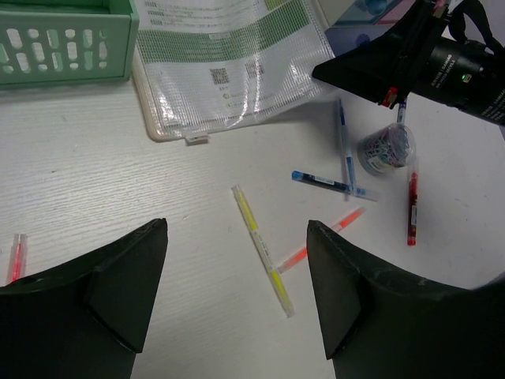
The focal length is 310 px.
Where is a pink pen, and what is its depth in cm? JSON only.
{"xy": [16, 257], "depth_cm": 24.6}
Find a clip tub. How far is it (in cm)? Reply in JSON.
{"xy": [385, 147], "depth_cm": 40.4}
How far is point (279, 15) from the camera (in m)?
0.367
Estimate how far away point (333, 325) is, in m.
0.103
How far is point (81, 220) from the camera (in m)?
0.272
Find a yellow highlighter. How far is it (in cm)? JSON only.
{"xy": [260, 249], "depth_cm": 33.5}
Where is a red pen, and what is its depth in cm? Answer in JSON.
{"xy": [413, 208], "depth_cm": 45.3}
